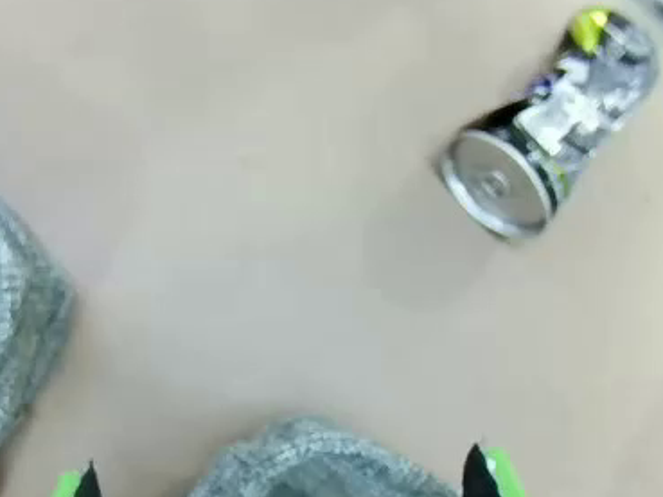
**The point at (266, 99) is how far from the camera? (Unit: mm) A rough figure will do.**
That's 270 millimetres.

**Estimate the distance that separates the point at (473, 192) and the crushed dark can at pixel (545, 128). (Unit: mm) A rough figure will do.**
It comes to 45 millimetres.

**Along the viewing direction, how far away is the crushed dark can at pixel (545, 128)? (Unit: mm) A rough figure will do.**
245 millimetres, roughly.

**How far from the camera would you say the point at (656, 408) is? (Unit: mm) A rough figure will do.**
Looks like 286 millimetres.

**Please compare the point at (65, 454) and the point at (473, 192) and say which is nearer to the camera.**
The nearer one is the point at (65, 454).

